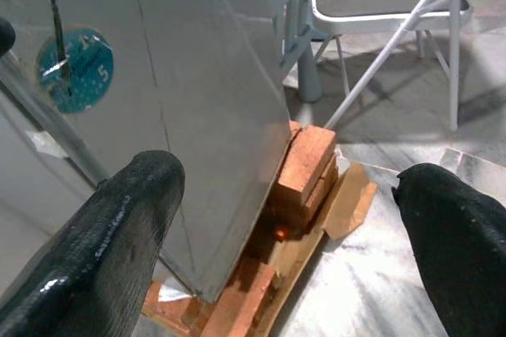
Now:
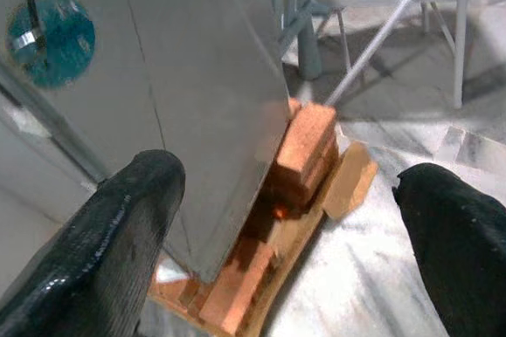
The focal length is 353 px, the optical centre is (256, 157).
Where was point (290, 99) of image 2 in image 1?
[291, 122]
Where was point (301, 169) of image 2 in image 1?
[302, 190]
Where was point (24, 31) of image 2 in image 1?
[51, 61]
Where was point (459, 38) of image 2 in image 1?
[453, 64]
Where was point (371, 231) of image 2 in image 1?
[371, 251]
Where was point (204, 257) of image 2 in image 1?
[207, 276]
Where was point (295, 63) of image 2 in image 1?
[295, 86]
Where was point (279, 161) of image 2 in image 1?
[280, 182]
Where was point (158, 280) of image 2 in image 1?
[160, 299]
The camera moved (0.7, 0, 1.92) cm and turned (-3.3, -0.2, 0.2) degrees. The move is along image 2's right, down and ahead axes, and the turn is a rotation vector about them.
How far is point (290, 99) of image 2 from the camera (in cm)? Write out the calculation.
In image 1: (291, 122)
Lens distortion: small
Without the rotation = (291, 122) rotated by (3.3, 0.2, -0.2) degrees = (292, 101)
Parallax in x = 292 - 290 = 2 px, too small to triangulate
Depth by eye: about 86.3 cm
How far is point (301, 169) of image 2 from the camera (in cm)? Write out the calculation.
In image 1: (302, 190)
Lens distortion: small
Without the rotation = (302, 190) rotated by (3.3, 0.2, -0.2) degrees = (303, 169)
Parallax in x = 303 - 301 = 2 px, too small to triangulate
Depth by eye: about 76.8 cm
